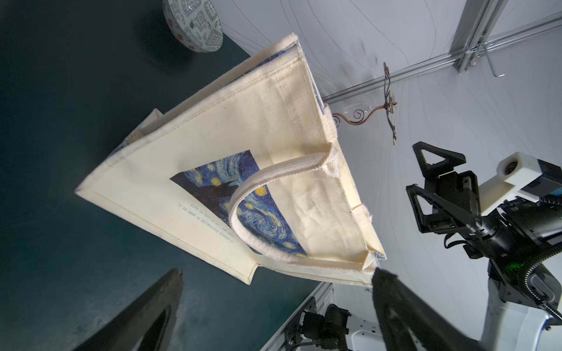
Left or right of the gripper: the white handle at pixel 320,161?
The answer is right.
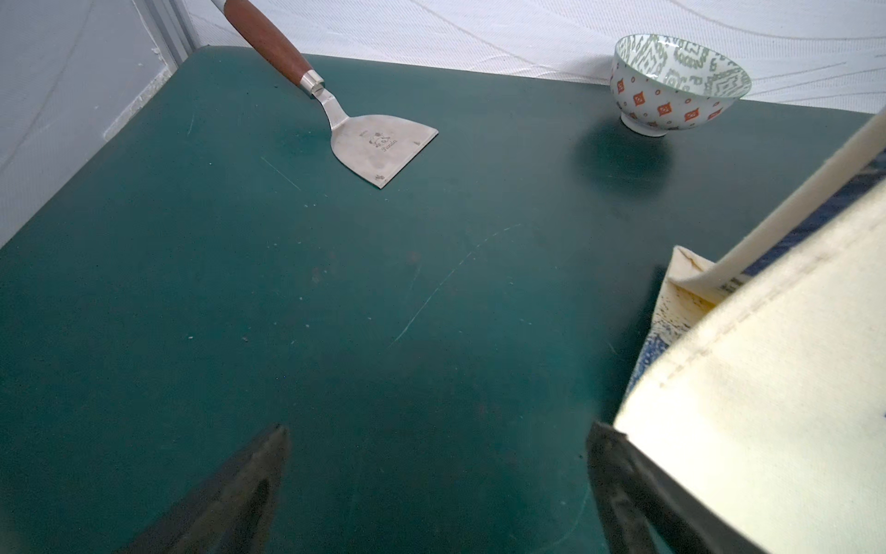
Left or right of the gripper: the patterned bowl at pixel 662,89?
The answer is right.
